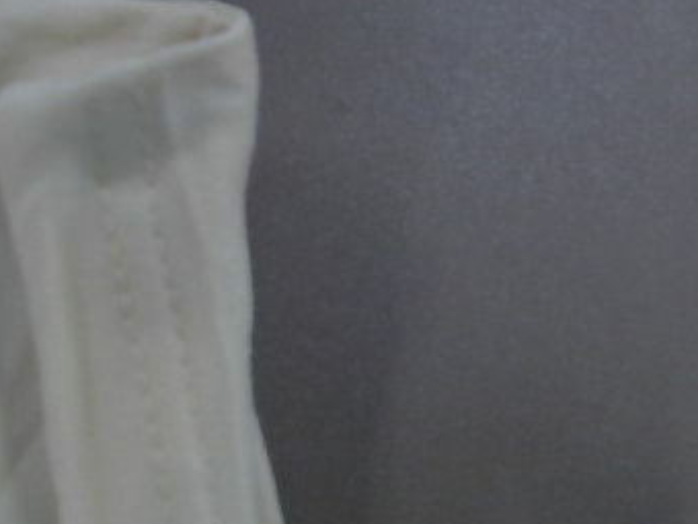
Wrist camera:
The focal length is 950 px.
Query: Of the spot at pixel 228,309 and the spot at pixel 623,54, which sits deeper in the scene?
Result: Looks like the spot at pixel 623,54.
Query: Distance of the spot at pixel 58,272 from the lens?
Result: Somewhere near 138 millimeters.
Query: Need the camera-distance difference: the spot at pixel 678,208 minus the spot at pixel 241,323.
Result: The spot at pixel 678,208 is farther by 31 millimeters.
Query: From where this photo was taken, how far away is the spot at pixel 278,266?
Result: About 157 millimeters from the camera.
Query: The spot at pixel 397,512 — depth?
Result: Maybe 153 millimeters.
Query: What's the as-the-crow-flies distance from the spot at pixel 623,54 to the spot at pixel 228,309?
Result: It comes to 88 millimeters.
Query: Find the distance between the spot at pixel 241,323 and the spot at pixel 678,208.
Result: About 83 millimeters, straight-line.
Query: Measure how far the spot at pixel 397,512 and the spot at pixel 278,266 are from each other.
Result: The distance is about 45 millimeters.
